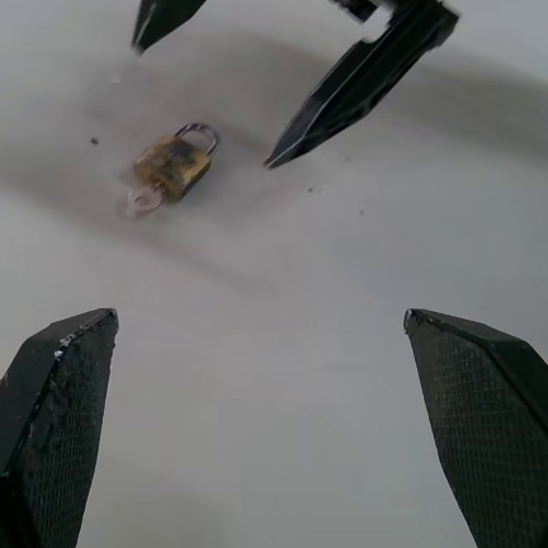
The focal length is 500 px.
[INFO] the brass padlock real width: 0.025 m
